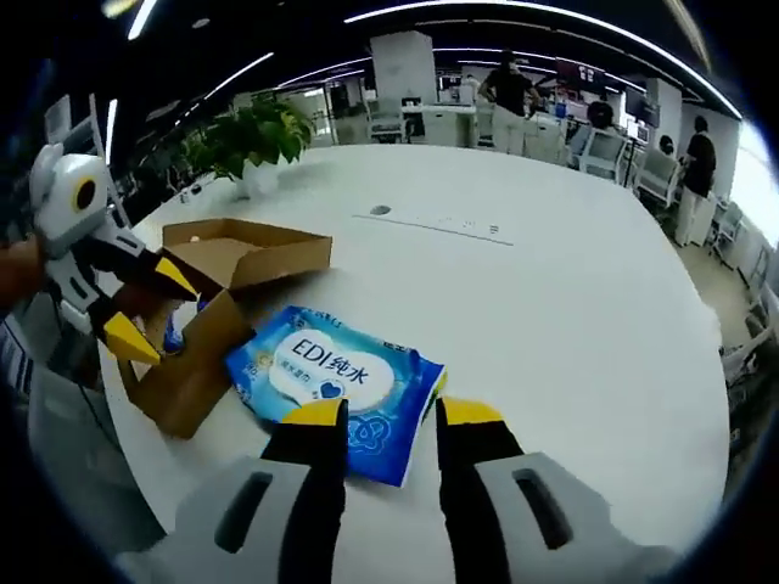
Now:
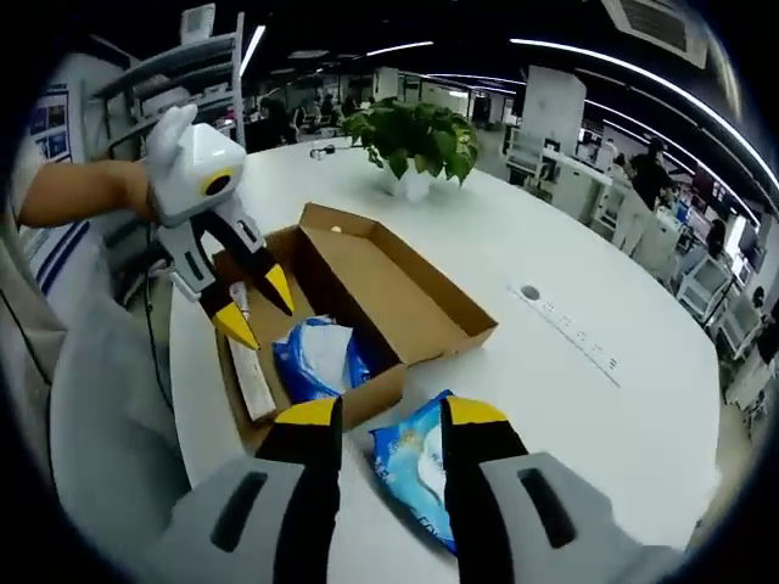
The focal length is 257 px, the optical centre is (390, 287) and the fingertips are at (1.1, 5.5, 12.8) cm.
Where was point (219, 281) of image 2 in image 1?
[105, 299]
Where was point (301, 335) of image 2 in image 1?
[172, 318]
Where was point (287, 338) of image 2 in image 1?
[167, 327]
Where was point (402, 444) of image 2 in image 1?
[259, 368]
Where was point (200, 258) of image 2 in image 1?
[84, 282]
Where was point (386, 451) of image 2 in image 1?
[245, 378]
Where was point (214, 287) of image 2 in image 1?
[100, 303]
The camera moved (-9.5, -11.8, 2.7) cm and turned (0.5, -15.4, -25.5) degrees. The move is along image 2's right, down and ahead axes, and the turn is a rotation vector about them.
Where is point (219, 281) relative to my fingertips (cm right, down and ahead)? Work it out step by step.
Match in image 1: (105, 299)
Lens distortion: too large to triangulate
Estimated depth ~ 17.7 cm
Right of the camera ~ -14.0 cm
Down from the camera ~ -0.5 cm
Offset = (right, down, depth) - fingertips = (-14.0, -0.5, 17.7) - (1.1, 5.5, 12.8) = (-15.1, -6.0, 4.9) cm
Would closing now pinch that exact spot? no
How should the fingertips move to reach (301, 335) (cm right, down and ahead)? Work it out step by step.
Match in image 1: (172, 318)
Lens distortion: too large to triangulate
Estimated depth ~ 26.9 cm
Right of the camera ~ -9.9 cm
Down from the camera ~ 5.3 cm
Offset = (right, down, depth) - fingertips = (-9.9, 5.3, 26.9) - (1.1, 5.5, 12.8) = (-11.0, -0.2, 14.1) cm
Would closing now pinch that exact spot? no
